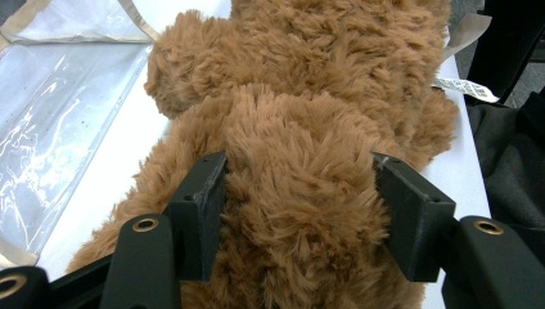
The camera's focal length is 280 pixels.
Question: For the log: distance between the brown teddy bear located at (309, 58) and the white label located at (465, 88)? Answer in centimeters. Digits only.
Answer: 15.7

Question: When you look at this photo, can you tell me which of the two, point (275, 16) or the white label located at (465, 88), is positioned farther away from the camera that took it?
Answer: white label located at (465, 88)

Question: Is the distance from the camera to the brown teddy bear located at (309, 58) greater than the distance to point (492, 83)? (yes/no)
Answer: No

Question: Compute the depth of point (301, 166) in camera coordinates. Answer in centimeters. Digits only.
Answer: 9.3

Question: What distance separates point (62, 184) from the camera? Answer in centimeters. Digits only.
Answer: 23.1

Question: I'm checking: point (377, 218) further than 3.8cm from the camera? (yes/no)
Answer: Yes

